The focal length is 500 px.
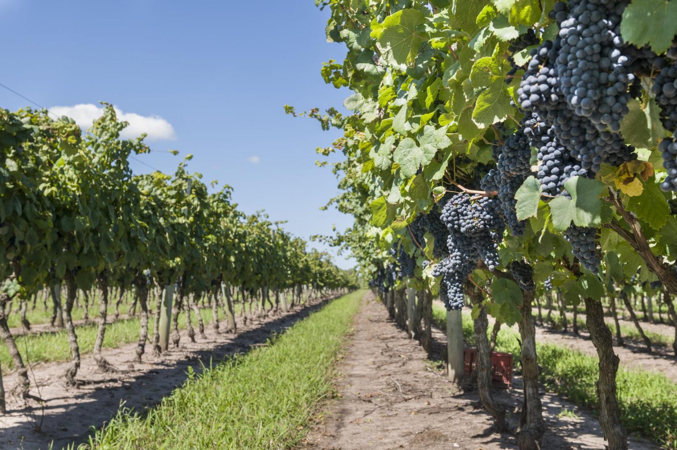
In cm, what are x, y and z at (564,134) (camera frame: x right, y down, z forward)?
(62, -25, 136)

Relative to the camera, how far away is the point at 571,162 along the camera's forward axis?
1.54 m

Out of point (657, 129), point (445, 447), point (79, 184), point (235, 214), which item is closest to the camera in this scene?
point (657, 129)

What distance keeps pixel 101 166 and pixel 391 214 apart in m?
5.68

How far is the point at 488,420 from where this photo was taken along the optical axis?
20.8 ft

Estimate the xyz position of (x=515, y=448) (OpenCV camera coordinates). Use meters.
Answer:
(1.83, 2.31, 5.15)

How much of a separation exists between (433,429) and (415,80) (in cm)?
469

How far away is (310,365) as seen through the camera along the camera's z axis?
894cm

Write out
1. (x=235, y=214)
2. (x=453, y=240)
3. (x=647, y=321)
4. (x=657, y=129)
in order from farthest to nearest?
(x=647, y=321) > (x=235, y=214) > (x=453, y=240) > (x=657, y=129)

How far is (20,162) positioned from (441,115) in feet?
15.9

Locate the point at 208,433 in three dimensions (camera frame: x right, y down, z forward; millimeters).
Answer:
(-1322, 2110, 5051)

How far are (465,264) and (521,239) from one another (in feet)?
1.98

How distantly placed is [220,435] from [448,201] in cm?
358

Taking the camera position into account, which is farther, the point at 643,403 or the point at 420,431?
the point at 643,403

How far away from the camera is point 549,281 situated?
392 cm

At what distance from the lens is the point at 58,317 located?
18719mm

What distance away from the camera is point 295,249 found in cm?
3216

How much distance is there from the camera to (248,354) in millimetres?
10609

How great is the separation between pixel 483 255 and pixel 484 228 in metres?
0.30

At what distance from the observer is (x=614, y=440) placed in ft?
11.5

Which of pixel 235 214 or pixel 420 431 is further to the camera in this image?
pixel 235 214

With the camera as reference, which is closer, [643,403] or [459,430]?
[459,430]

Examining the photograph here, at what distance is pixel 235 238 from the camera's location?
16.5 meters
